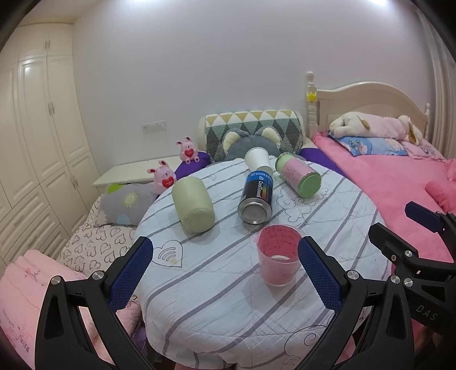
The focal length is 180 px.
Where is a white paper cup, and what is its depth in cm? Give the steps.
Pixel: (258, 159)
Edge pixels: (247, 165), (269, 159)
Apparent span = √((269 − 247)² + (165 − 159)²) = 23 px
Physical span ≈ 6.3 cm
Distance = focal length × physical span ÷ apparent span = 180 × 6.3 ÷ 23 = 49.3 cm
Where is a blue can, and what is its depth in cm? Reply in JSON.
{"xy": [255, 196], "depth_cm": 30.5}
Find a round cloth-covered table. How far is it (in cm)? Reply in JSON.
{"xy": [228, 298], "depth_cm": 20.2}
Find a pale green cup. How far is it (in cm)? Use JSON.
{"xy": [193, 205], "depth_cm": 31.0}
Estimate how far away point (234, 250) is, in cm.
27.8
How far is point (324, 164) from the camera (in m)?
0.804
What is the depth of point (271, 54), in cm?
95.1
